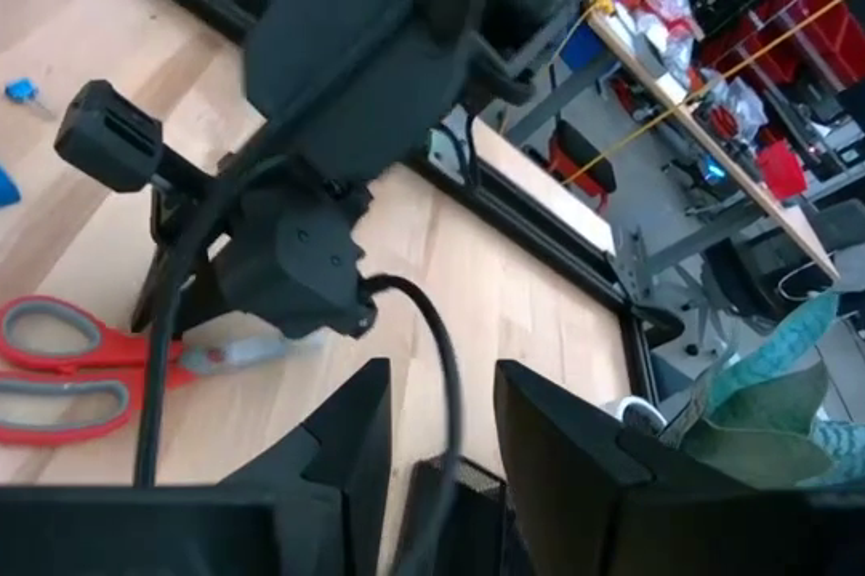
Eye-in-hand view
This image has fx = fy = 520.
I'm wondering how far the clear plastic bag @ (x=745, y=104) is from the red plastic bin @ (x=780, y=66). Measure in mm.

2285

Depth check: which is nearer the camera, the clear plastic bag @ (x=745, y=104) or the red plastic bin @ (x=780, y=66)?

clear plastic bag

